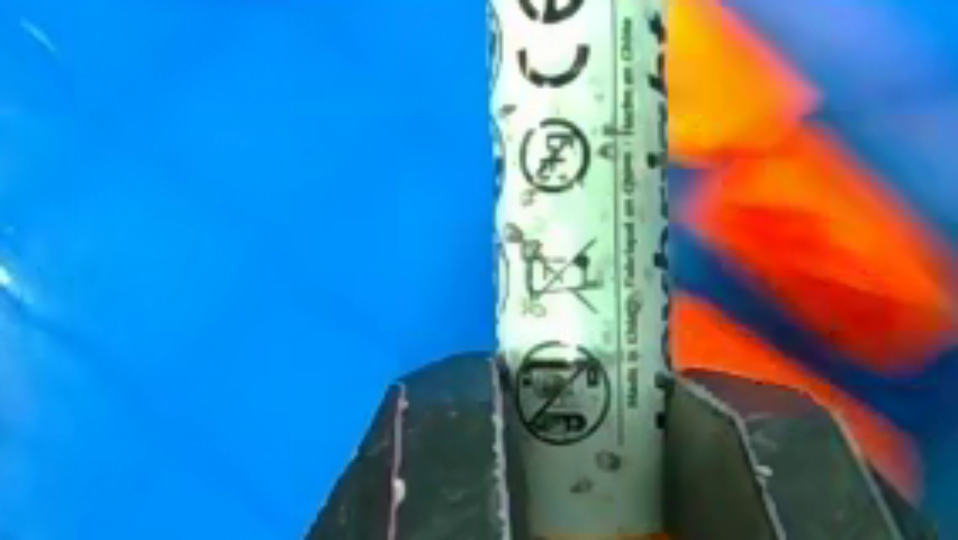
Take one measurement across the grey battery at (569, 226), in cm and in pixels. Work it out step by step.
Real span ≈ 1.4 cm
Edges: (496, 227), (665, 225)
Apparent span = √((665 - 496)² + (227 - 225)²) = 169 px
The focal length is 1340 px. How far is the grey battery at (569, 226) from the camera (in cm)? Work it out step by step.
Depth = focal length × real span / apparent span = 1340 × 1.4 / 169 = 11.1 cm
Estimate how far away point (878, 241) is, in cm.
16.0
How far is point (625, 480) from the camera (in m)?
0.11
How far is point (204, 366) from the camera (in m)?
0.16
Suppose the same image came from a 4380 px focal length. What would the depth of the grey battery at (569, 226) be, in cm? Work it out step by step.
Depth = focal length × real span / apparent span = 4380 × 1.4 / 169 = 36.3 cm
